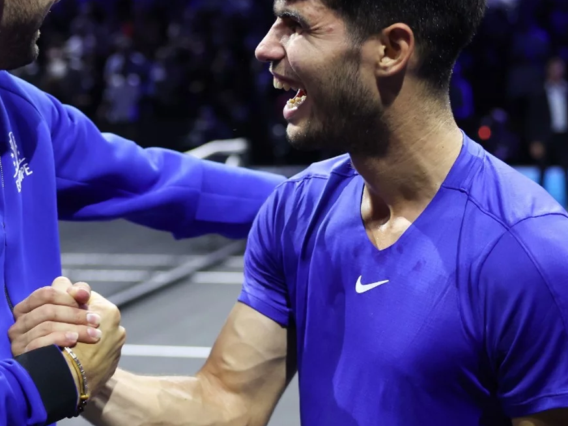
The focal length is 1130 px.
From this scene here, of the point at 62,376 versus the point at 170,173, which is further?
the point at 170,173

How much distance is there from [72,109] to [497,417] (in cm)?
134

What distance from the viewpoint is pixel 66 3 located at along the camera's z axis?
63.7ft

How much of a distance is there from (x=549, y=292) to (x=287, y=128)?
0.57 m

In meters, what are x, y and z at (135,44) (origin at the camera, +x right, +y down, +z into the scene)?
(-2.36, -2.68, 17.70)

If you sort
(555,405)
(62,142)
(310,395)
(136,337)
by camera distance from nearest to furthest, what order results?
(555,405), (310,395), (62,142), (136,337)

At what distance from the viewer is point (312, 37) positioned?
211 cm

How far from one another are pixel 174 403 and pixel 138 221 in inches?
23.5

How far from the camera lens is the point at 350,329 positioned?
2.14 m

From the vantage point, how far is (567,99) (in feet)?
47.9

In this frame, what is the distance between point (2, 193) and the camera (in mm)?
2164

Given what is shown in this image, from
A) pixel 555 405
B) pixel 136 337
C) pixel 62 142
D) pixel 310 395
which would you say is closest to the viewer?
pixel 555 405

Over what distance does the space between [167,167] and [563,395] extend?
1303mm

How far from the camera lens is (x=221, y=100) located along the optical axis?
15668 mm

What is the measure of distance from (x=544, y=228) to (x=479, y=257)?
0.12 meters

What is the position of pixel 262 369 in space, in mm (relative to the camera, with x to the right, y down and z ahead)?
(-49, 339, 2465)

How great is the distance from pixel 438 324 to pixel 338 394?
0.86 ft

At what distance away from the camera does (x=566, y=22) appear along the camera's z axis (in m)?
15.7

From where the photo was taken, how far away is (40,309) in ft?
6.80

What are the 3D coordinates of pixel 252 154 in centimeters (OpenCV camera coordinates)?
(-43, -80, 1549)

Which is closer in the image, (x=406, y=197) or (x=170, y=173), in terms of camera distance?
(x=406, y=197)

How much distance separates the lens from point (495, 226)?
2010 mm

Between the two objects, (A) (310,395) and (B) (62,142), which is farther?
(B) (62,142)
